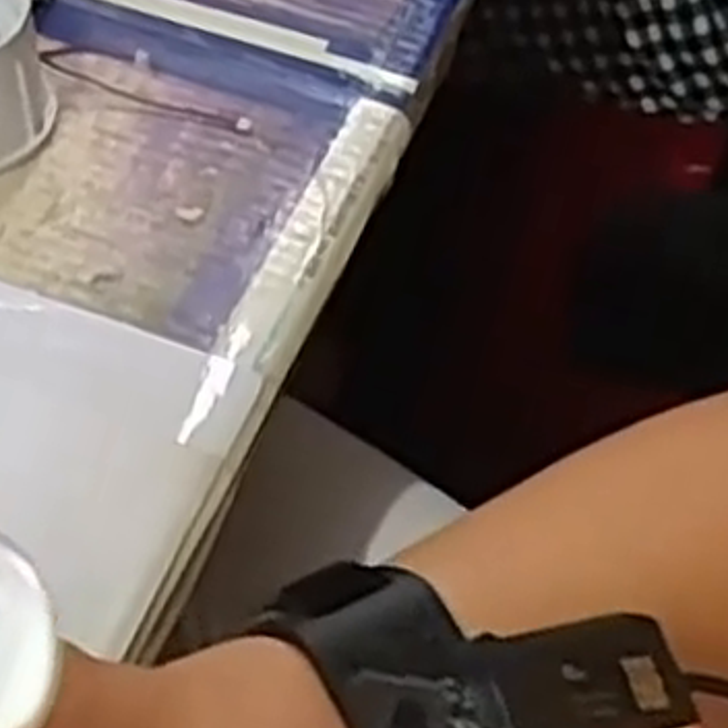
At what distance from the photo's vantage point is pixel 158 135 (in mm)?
490

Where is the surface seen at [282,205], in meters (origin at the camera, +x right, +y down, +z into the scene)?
(-0.027, -0.053, 0.471)

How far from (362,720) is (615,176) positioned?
29.79 inches

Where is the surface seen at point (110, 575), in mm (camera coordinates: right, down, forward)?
(-71, 59, 411)

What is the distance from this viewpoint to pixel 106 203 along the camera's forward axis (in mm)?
471

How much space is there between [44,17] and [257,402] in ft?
0.607

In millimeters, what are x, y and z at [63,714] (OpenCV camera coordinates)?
(-51, 59, 250)

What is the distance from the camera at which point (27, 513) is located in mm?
417

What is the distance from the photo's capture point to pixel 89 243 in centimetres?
45.9

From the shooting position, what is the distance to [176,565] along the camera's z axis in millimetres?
413

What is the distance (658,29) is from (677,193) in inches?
7.80

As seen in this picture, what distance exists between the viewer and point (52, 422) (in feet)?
1.385

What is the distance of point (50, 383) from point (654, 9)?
0.496 metres

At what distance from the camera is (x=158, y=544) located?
0.413 metres

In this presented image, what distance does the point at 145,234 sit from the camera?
0.463 m

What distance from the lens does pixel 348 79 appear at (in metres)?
0.509

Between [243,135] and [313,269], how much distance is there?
6.3 cm

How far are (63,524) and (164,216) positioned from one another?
110mm
